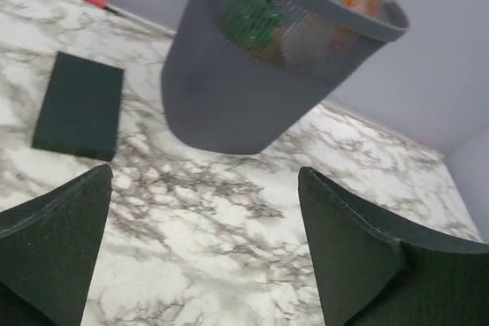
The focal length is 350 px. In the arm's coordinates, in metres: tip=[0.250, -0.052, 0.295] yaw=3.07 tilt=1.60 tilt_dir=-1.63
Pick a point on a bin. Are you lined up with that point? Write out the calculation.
Bin: pixel (236, 90)
Going straight down, the gripper lands at: (81, 323)
Offset right in the picture ~ 0.105 m
Offset up in the picture ~ 0.254 m
Picture right, in the arm's axes = (cos(yaw), sin(yaw)) = (cos(3.07), sin(3.07)) = (-0.997, 0.072)
Picture up, in the arm's axes = (-sin(yaw), cos(yaw)) = (-0.072, -0.997)
Move = offset right * picture right + offset up * picture up = 0.105 * (-0.997, 0.072) + 0.254 * (-0.072, -0.997) = (-0.123, -0.246) m
New position = tip + move = (0.250, -0.052) + (-0.123, -0.246) = (0.127, -0.298) m
Length of the move = sqrt((-0.123)**2 + (-0.246)**2) = 0.275 m
Lined up (within 0.02 m)? 0.275 >= 0.02, so no
